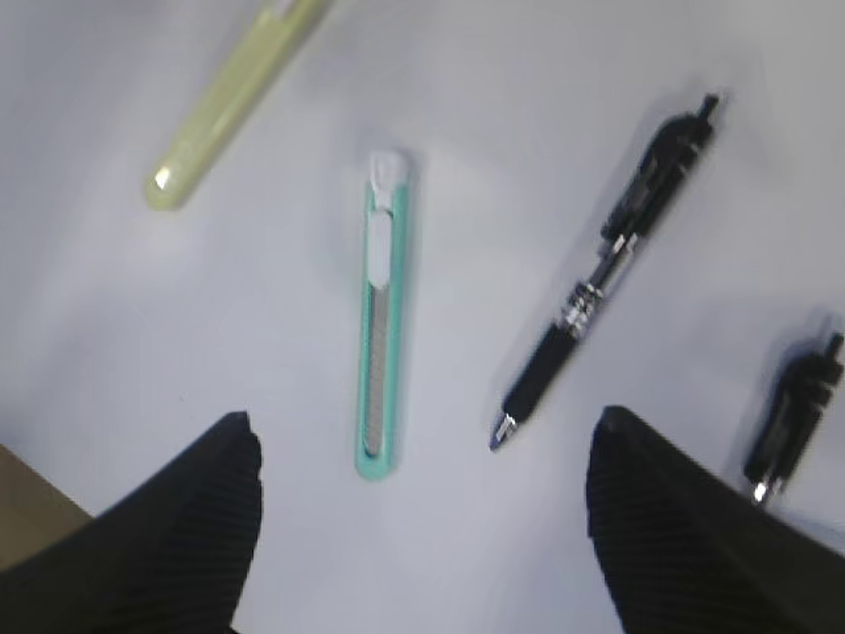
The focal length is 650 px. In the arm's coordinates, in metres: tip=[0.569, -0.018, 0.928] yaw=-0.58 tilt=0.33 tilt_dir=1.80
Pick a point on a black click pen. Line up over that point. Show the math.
Black click pen: at (601, 283)
Where the gripper would land: (497, 289)
Error right in the image ≈ 0.039 m
Error up in the image ≈ 0.005 m
Image right, in the arm's axes = (cos(yaw), sin(yaw)) = (cos(-0.58), sin(-0.58)) = (0.836, -0.548)
Image up, in the arm's axes = (-sin(yaw), cos(yaw)) = (0.548, 0.836)
Move = error right × image right + error up × image up = 0.039 × (0.836, -0.548) + 0.005 × (0.548, 0.836) = (0.035, -0.017) m
Target = tip + move = (0.569, -0.018) + (0.035, -0.017) = (0.604, -0.035) m
Distance to move = √(0.035² + (-0.017)²) = 0.039 m
Lined up to begin with (within 0.02 m)? 0.039 ≥ 0.02, so no
